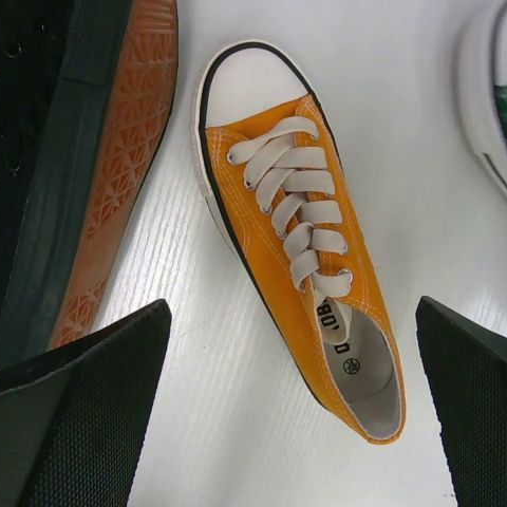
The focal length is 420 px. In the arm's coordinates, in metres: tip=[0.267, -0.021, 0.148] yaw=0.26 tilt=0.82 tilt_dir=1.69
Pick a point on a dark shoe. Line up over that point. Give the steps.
Dark shoe: pixel (63, 83)
Where the gripper would land: (266, 275)
Gap right in the picture ≈ -0.091 m
Gap up in the picture ≈ 0.090 m
Picture right, in the arm's axes = (cos(yaw), sin(yaw)) = (cos(0.26), sin(0.26)) = (0.966, 0.257)
Picture up, in the arm's axes = (-sin(yaw), cos(yaw)) = (-0.257, 0.966)
Move = gap right × picture right + gap up × picture up = -0.091 × (0.966, 0.257) + 0.090 × (-0.257, 0.966) = (-0.111, 0.064) m
New position = tip + move = (0.267, -0.021) + (-0.111, 0.064) = (0.156, 0.043) m
Length of the move = √((-0.111)² + 0.064²) = 0.128 m
Lined up to begin with (within 0.02 m)? 0.128 ≥ 0.02, so no
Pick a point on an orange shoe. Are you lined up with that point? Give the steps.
Orange shoe: pixel (270, 176)
Where the gripper would land: (266, 275)
Gap right in the picture ≈ 0.002 m
Gap up in the picture ≈ 0.056 m
Picture right, in the arm's axes = (cos(yaw), sin(yaw)) = (cos(0.26), sin(0.26)) = (0.966, 0.257)
Picture up, in the arm's axes = (-sin(yaw), cos(yaw)) = (-0.257, 0.966)
Move = gap right × picture right + gap up × picture up = 0.002 × (0.966, 0.257) + 0.056 × (-0.257, 0.966) = (-0.012, 0.055) m
New position = tip + move = (0.267, -0.021) + (-0.012, 0.055) = (0.255, 0.034) m
Length of the move = √((-0.012)² + 0.055²) = 0.056 m
Lined up (within 0.02 m)? 0.056 ≥ 0.02, so no
